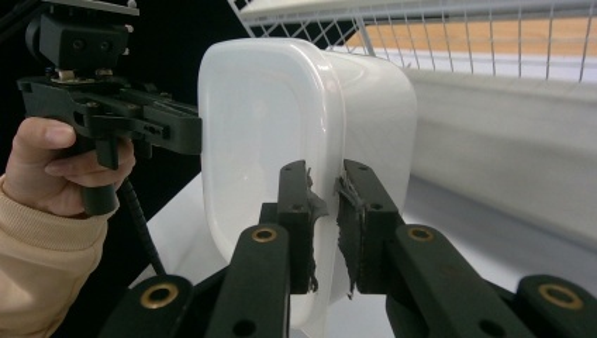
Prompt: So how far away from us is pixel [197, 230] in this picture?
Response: 0.463 m

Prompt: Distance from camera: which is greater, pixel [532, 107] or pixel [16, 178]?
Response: pixel [532, 107]

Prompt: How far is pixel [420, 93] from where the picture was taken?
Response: 0.405 m

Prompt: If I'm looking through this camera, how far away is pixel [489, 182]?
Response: 0.282 m

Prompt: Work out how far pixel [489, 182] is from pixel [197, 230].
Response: 0.384 m

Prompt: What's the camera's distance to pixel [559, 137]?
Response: 0.277 m

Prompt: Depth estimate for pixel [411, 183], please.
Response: 0.335 m

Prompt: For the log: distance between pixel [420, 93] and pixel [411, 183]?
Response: 0.141 m

